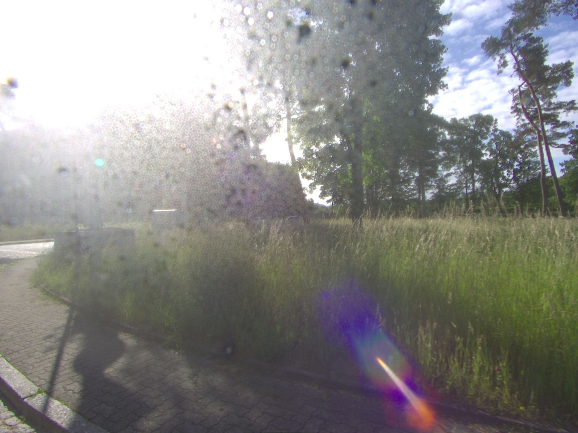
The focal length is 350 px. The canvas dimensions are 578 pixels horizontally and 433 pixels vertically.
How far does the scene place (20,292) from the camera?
6.88 m

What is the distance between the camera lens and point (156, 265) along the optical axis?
6035mm

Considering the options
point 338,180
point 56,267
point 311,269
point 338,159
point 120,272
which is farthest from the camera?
point 338,180

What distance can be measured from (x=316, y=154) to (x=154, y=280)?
48.6ft

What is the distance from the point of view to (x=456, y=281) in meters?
3.58

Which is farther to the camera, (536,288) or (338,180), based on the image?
(338,180)

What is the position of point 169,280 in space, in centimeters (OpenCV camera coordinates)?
(-173, 89, 511)

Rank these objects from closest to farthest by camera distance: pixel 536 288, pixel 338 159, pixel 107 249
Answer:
pixel 536 288
pixel 107 249
pixel 338 159

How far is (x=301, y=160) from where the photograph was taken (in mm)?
19201

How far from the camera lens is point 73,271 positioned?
666 centimetres

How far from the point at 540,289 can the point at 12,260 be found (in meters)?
16.5

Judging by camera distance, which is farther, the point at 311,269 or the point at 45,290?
the point at 45,290

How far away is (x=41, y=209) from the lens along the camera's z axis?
5240cm

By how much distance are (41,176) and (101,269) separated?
187ft

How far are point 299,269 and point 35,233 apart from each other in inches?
1164

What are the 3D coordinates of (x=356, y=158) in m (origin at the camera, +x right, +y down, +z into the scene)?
(3.47, -2.90, 18.42)

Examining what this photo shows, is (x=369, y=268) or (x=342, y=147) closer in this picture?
(x=369, y=268)

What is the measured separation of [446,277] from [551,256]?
115 centimetres

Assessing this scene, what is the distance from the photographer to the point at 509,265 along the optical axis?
132 inches

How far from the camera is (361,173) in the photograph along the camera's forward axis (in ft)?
60.5

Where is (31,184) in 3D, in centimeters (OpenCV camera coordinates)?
(-3938, -474, 5352)

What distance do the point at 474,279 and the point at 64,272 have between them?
763 centimetres

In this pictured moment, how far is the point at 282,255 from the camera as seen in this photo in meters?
4.64
